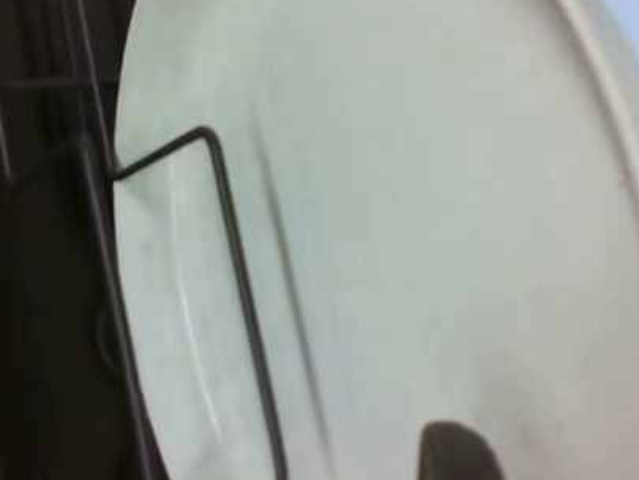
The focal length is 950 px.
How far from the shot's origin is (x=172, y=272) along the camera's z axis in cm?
26.2

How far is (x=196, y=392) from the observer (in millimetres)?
260

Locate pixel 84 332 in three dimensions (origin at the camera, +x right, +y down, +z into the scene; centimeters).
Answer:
(-7.3, 2.9, 29.2)

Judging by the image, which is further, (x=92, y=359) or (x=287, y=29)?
(x=92, y=359)

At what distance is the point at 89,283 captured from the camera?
0.965 ft

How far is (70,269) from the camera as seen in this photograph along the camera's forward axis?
29.3cm

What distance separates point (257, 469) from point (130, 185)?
0.273 ft

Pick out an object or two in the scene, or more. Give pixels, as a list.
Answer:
- plate (426, 201)

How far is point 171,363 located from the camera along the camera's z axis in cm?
26.0

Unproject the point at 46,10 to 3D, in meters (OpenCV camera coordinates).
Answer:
(-0.087, -0.074, 0.299)

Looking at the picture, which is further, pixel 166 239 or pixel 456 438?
pixel 166 239

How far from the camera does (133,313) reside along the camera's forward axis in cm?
25.9

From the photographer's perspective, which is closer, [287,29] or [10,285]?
[287,29]

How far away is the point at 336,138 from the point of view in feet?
0.68

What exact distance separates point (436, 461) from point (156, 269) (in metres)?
0.17

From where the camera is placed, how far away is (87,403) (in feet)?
0.95

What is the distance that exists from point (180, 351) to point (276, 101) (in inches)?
3.16

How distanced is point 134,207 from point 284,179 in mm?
56
